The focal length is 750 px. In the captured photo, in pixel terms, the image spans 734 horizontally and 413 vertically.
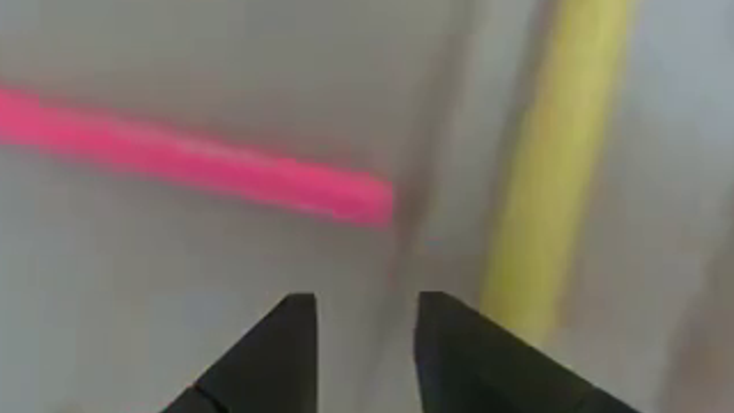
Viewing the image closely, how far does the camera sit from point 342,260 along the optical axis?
0.120 m

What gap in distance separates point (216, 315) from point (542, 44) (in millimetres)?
66

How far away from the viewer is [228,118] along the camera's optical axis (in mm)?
115

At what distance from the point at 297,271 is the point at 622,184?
0.051 meters

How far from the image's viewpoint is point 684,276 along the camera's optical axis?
4.64 inches

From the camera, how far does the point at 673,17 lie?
11.0 centimetres

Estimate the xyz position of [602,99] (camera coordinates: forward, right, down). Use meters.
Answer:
(0.113, 0.034, -0.016)

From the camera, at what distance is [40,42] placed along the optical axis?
0.114m

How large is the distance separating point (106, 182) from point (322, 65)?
0.131 ft

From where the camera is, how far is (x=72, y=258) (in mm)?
121

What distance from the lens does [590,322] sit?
120mm

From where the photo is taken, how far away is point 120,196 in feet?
0.389

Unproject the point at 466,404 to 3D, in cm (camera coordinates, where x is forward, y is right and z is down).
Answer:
(8.5, 1.1, 2.2)

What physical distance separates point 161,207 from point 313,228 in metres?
0.025

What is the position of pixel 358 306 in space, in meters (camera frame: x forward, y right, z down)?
(0.121, -0.002, 0.016)

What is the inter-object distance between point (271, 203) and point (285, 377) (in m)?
0.045

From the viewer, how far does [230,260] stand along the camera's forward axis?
12.0cm
